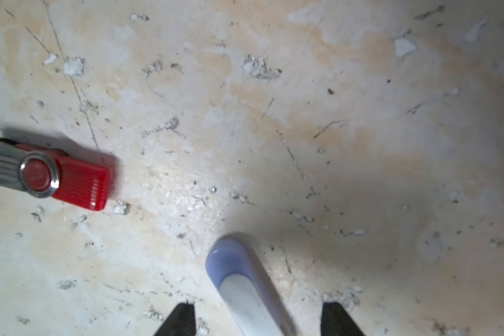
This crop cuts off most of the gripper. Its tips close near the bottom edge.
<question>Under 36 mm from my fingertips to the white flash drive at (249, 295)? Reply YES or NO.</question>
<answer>YES</answer>
